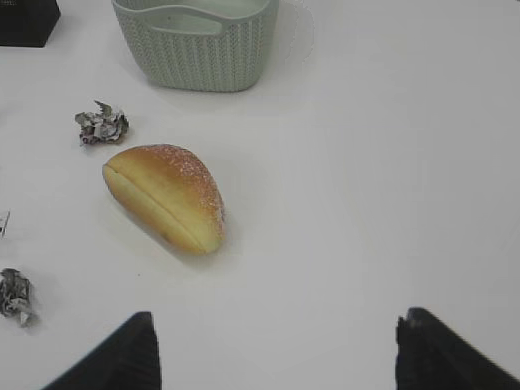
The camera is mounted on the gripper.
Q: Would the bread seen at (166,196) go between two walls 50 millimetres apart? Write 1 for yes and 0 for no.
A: 0
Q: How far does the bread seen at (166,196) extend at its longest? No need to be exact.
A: Measured along its longest side, the bread seen at (166,196) is about 103 millimetres.
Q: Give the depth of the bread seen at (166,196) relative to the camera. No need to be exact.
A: The bread seen at (166,196) lies at roughly 361 millimetres from the camera.
